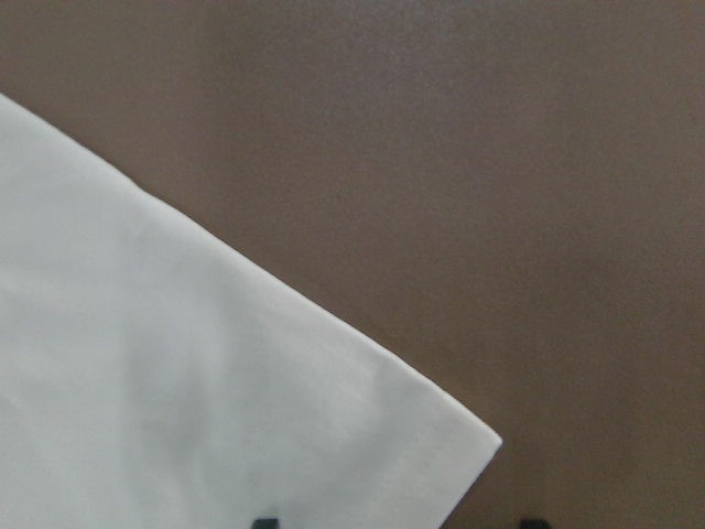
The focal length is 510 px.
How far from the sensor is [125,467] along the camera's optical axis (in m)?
0.150

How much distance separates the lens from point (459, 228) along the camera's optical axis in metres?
0.149

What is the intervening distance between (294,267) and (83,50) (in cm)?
9.5

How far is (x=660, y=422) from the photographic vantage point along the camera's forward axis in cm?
14.3

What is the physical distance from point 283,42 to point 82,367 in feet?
0.378

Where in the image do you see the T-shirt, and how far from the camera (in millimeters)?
[164,386], 151 millimeters

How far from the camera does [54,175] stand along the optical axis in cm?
15.6

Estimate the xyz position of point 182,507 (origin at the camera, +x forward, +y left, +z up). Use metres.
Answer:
(0.148, 0.050, -0.071)

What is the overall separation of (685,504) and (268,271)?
136 millimetres

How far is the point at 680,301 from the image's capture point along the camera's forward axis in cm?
14.4

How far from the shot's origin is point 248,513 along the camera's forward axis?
0.146 meters

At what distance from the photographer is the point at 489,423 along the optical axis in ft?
0.479

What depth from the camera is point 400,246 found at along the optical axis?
0.491 ft

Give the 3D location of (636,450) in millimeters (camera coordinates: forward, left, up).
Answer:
(143, -80, -53)

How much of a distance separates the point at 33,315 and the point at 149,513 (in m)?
0.068
